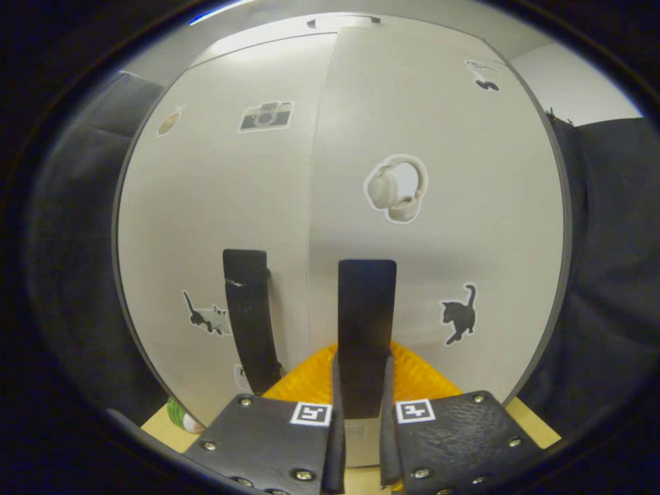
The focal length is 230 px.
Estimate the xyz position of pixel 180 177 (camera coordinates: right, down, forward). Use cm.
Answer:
(-14.0, -7.3, 16.1)

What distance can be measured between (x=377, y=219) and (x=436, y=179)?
0.180ft

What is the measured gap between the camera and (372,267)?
0.108 metres

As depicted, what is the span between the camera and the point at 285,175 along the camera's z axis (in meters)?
0.152

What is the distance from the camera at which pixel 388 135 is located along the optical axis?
139mm

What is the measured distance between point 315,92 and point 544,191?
0.753 feet

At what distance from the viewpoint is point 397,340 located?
14.8 cm

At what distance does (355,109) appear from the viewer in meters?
0.141

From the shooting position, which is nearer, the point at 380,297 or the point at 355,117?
the point at 380,297

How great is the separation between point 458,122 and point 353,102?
0.087 meters

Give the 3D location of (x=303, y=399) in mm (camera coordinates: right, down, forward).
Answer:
(-14, 72, 73)

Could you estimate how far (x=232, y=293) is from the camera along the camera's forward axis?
0.125 metres

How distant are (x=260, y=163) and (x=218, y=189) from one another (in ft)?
0.137

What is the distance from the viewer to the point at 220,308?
16.5 cm

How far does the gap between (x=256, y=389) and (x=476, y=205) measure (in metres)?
0.229

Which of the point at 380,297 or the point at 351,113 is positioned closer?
the point at 380,297

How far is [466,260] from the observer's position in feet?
0.459

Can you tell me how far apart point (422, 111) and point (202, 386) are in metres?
0.383

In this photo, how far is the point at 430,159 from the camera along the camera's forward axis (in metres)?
0.137

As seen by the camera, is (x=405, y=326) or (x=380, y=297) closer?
(x=380, y=297)

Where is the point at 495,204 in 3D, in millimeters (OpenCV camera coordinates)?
(125, -39, 133)
